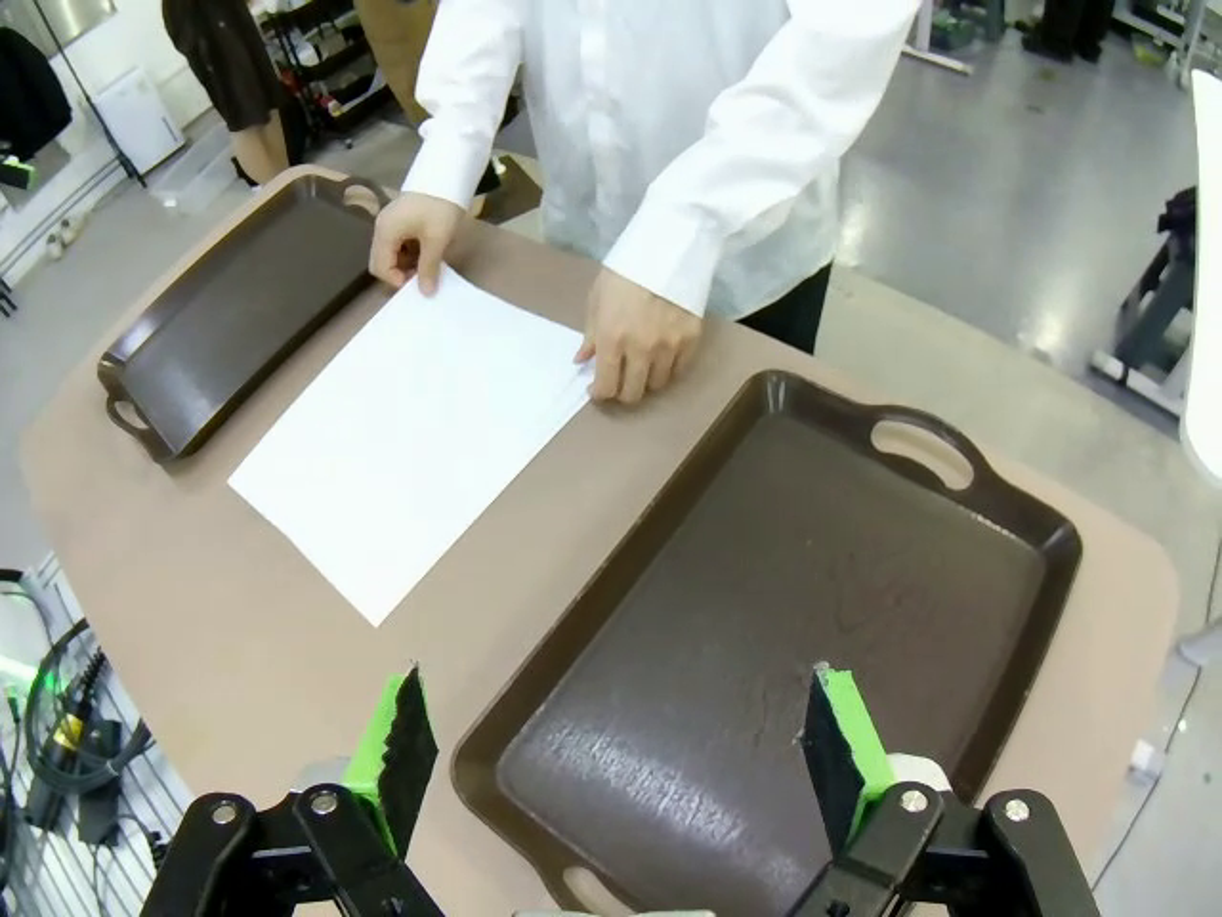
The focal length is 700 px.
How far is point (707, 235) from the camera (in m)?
0.47
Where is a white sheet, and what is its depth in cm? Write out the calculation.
Position in the image: (455, 383)
Edges: (300, 552), (524, 311)
Size in the image = sqrt((524 - 300)^2 + (552 - 311)^2) = 329 px
Real size: about 31.0 cm
Distance = focal length * real size / size in the image = 700 * 31.0 / 329 = 66.0 cm
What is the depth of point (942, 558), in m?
0.43
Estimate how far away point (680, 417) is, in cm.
54.9
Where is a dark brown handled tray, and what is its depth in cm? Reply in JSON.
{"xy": [634, 759], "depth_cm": 42.5}
